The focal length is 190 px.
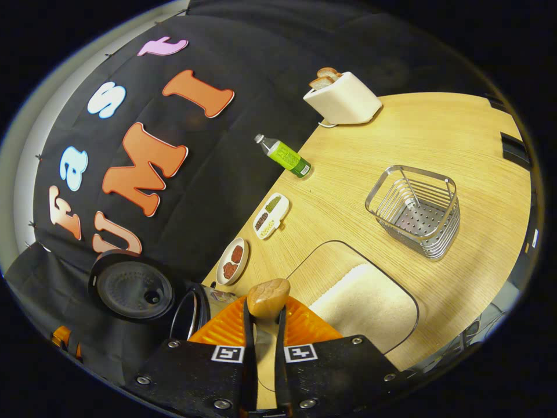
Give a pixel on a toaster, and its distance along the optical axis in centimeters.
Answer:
[344,98], 36.3 centimeters

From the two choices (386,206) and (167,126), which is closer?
(386,206)

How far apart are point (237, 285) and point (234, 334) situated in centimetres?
53.0

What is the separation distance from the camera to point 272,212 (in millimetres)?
595

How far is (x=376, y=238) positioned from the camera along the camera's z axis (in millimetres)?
260

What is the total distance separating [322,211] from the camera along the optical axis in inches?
16.35

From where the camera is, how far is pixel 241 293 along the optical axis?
0.498m

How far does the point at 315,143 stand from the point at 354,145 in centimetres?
22.7

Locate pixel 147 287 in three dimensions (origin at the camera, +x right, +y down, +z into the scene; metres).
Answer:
(-0.344, 0.235, 0.357)

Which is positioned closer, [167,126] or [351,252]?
[351,252]

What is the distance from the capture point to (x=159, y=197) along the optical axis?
652 millimetres

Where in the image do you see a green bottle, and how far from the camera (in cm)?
[287,155], 49.0 cm

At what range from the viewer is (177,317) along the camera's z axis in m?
0.370

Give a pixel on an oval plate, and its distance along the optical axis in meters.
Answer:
[232, 261], 0.636 meters

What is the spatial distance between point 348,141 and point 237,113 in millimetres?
442

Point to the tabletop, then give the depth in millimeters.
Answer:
[353,191], 357 millimeters

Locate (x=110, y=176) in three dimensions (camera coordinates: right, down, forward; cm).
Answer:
(-71.5, -16.6, 53.7)

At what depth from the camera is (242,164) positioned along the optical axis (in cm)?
70.7

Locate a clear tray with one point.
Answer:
(365, 296)

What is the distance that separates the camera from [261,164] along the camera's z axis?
0.727 meters

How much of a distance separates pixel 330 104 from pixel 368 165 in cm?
23.7

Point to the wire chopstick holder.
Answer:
(417, 209)

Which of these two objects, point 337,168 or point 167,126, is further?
point 167,126
